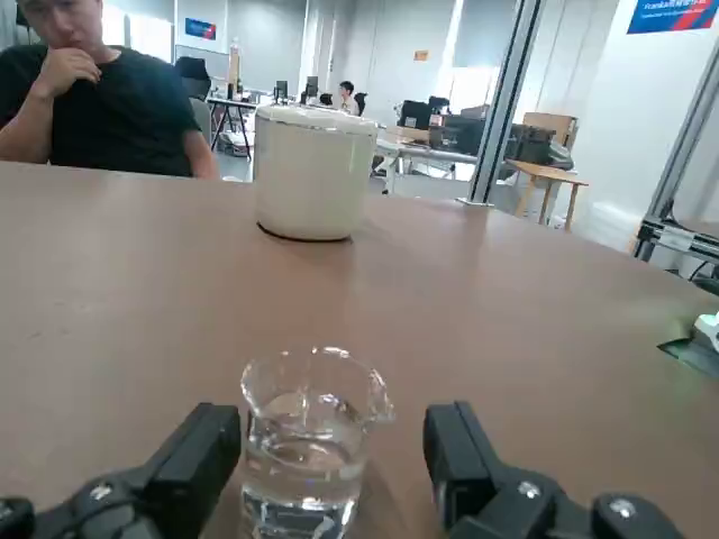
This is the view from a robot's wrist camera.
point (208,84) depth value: 4.83 m
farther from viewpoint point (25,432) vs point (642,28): point (642,28)
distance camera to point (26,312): 0.27 m
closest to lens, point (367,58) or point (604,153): point (604,153)
